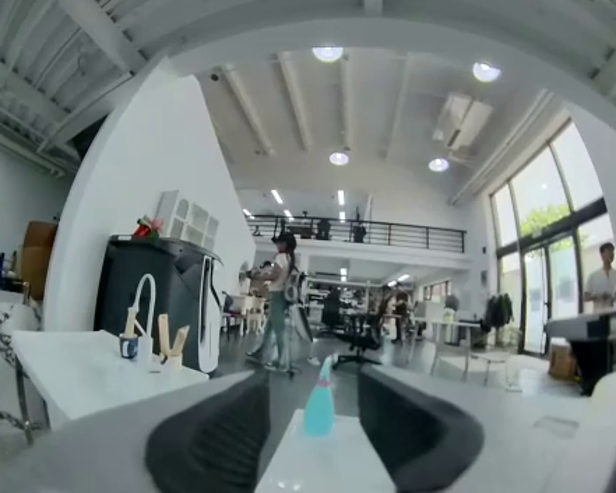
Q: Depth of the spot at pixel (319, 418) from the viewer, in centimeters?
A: 44.1 centimeters
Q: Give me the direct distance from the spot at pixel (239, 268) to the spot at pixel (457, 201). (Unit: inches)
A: 258.7 inches
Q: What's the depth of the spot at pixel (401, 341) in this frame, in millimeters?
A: 4283 millimeters
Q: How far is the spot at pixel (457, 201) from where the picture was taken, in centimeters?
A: 582.6 centimeters
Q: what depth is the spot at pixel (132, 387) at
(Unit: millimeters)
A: 423 millimeters
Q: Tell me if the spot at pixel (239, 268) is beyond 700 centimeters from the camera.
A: no
